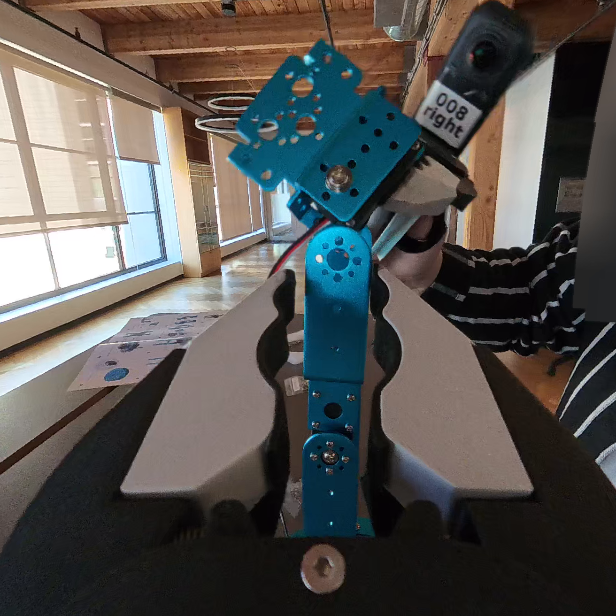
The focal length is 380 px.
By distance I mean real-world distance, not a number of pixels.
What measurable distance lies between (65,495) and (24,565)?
0.010m

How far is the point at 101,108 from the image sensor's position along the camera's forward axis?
5118mm

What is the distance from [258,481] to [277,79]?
0.468 ft

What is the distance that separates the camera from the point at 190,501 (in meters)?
0.065

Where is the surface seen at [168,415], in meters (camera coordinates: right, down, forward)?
(-0.027, 0.022, 0.079)

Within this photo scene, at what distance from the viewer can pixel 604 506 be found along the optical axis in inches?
2.25

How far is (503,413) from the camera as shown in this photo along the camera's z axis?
0.241ft

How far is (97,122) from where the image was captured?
16.714ft

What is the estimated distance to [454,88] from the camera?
9.67 inches

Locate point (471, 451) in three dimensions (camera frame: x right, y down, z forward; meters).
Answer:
(0.030, 0.026, 0.067)

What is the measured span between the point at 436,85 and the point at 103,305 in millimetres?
5470

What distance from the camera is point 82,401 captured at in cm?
64.0

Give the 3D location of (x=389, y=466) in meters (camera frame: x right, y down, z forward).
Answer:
(0.016, 0.030, 0.071)

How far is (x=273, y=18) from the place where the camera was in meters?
4.497

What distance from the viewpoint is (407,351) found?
90 millimetres
